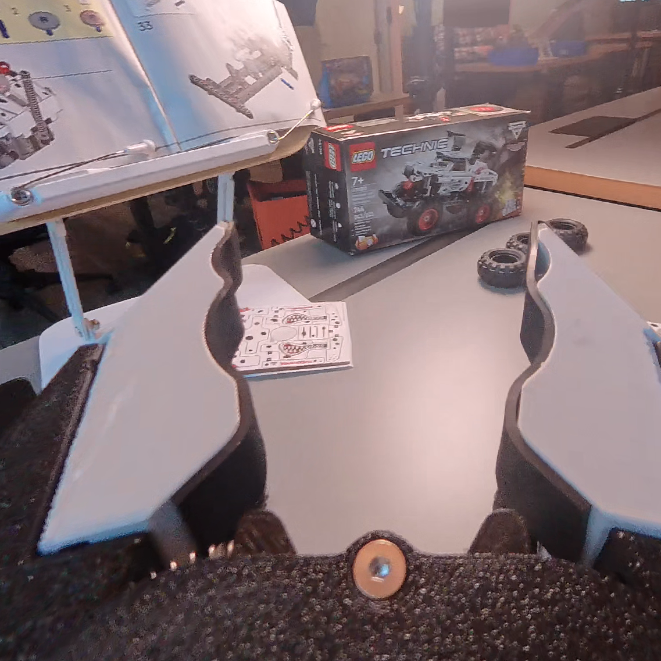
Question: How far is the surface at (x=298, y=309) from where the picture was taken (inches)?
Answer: 18.4 in.

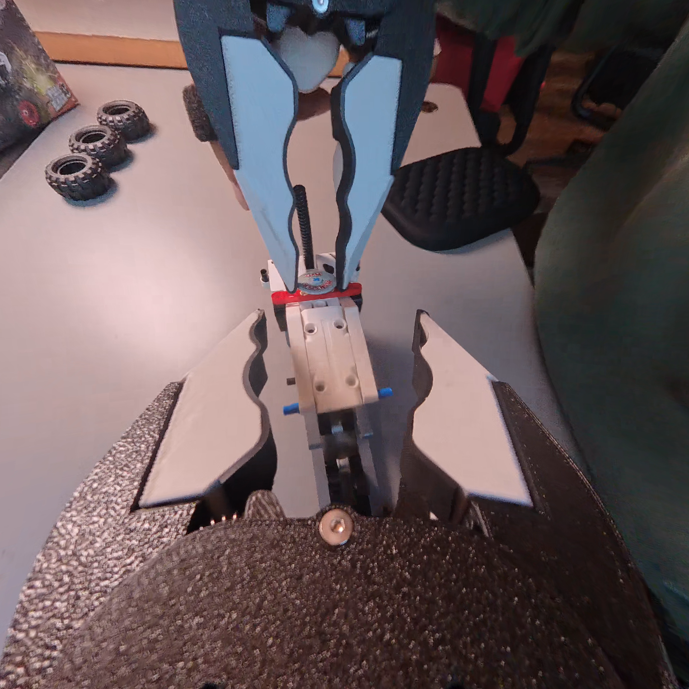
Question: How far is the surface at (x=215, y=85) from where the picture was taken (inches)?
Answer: 4.2 in.

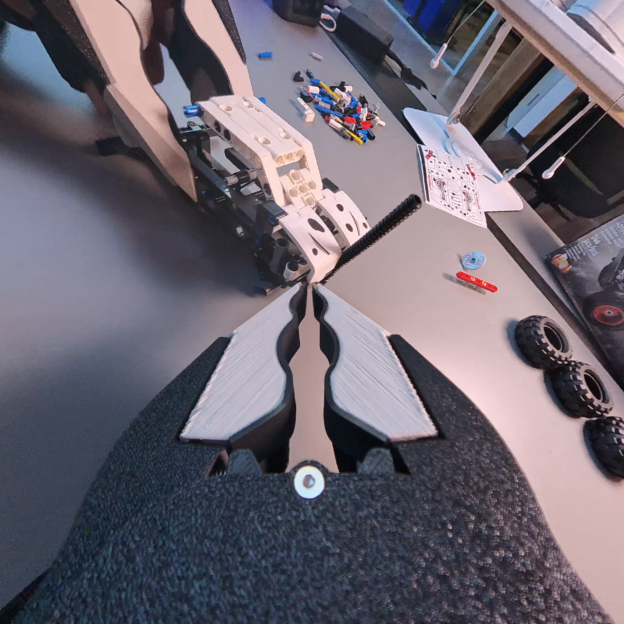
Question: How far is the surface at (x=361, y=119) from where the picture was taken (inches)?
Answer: 14.2 in.

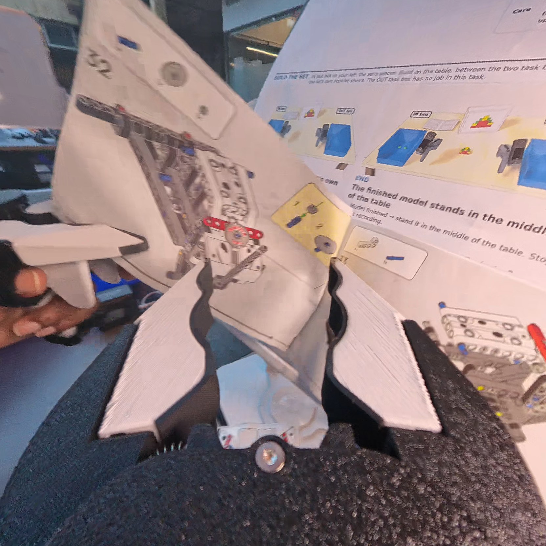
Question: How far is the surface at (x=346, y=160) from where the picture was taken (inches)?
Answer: 8.4 in.

